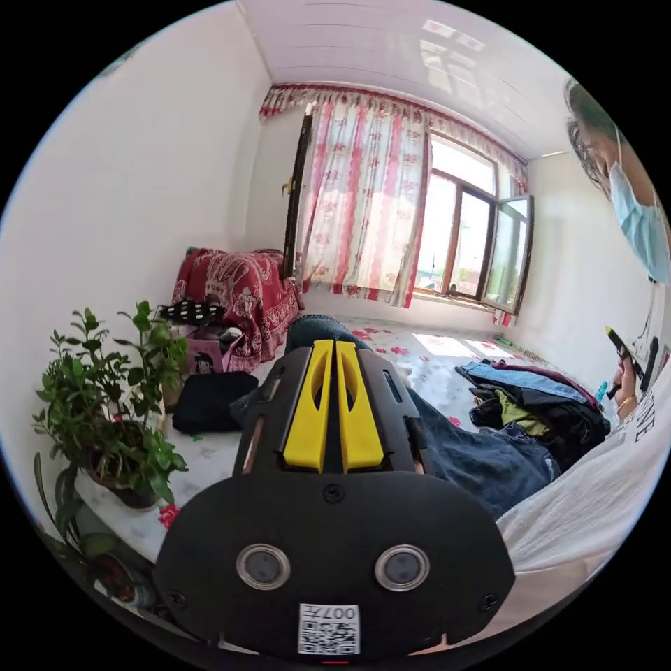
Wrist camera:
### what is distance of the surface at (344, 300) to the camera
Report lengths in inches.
I'd say 77.0 inches.

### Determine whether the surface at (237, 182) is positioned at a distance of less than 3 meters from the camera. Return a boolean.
true

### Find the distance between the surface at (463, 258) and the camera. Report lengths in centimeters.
I'd estimate 211.6 centimeters.

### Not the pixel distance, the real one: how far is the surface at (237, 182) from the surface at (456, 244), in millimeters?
~2491 millimeters

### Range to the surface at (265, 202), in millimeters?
It's 1533 millimeters away.

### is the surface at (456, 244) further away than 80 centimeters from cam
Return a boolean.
true

